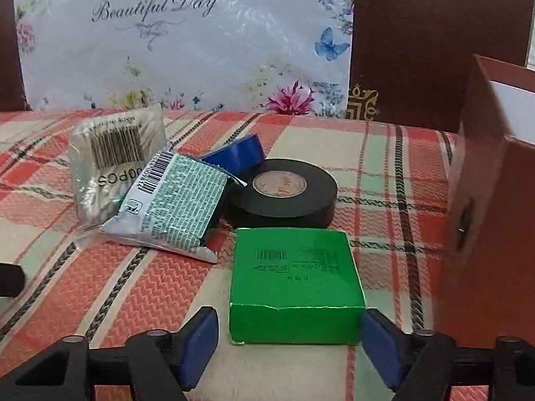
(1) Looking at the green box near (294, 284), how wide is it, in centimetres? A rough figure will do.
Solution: 6 cm
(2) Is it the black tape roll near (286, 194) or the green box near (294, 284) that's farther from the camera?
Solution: The black tape roll
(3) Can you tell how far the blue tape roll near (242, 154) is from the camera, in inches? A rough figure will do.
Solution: 10 in
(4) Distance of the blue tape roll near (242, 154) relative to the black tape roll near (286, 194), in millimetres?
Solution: 40 mm
